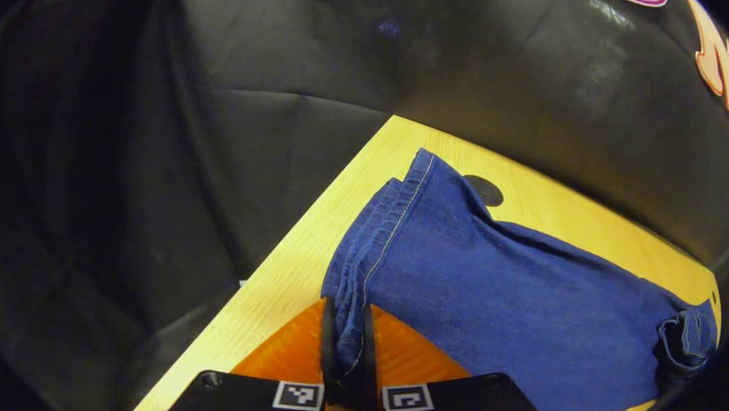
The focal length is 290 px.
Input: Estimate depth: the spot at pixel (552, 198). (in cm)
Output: approximately 31.4 cm
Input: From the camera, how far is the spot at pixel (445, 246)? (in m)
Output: approximately 0.212 m
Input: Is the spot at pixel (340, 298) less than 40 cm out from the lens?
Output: yes
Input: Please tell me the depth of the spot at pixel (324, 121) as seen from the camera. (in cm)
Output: approximately 43.5 cm
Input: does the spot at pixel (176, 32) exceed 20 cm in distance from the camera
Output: yes
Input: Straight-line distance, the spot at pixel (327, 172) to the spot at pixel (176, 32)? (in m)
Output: approximately 0.419 m
